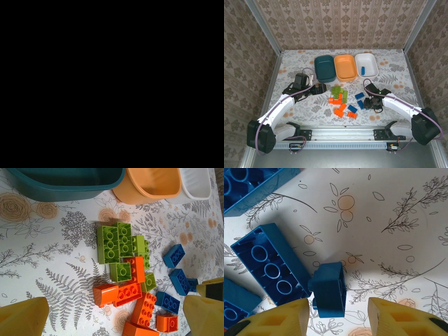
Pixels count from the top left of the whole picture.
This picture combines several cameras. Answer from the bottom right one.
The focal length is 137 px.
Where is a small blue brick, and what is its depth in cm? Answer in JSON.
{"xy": [329, 288], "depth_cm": 9.2}
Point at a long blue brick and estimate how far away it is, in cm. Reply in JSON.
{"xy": [269, 266], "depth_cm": 10.6}
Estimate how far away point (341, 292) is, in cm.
9.6
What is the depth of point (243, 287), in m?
0.13
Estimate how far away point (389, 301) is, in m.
0.08
